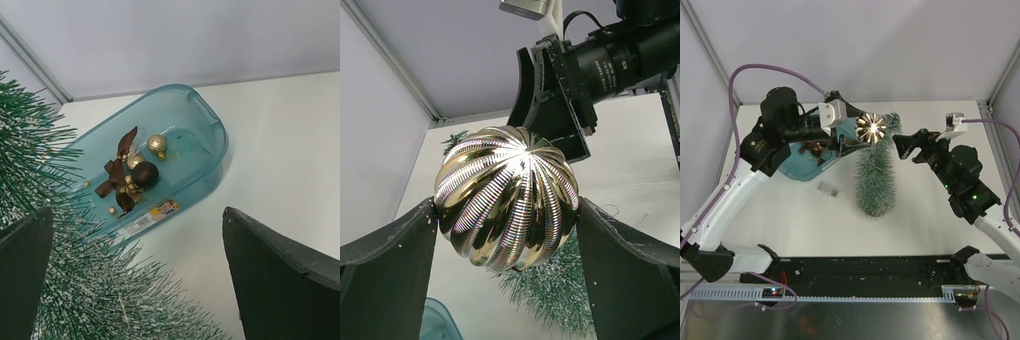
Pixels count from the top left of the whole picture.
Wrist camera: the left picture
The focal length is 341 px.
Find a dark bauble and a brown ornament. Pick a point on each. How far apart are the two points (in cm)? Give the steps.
Dark bauble: pixel (145, 173), depth ~ 58.2 cm
Brown ornament: pixel (118, 175), depth ~ 62.0 cm
Gap across the image ~ 4.8 cm
Depth gap = 62.0 - 58.2 = 3.8 cm
Distance = sqrt(gap across the image**2 + depth gap**2) = sqrt(4.8**2 + 3.8**2) = 6.1 cm
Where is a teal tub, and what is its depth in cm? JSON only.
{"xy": [209, 128], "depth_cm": 52.1}
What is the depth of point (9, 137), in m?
0.124
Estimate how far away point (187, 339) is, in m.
0.248
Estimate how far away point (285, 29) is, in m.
0.559
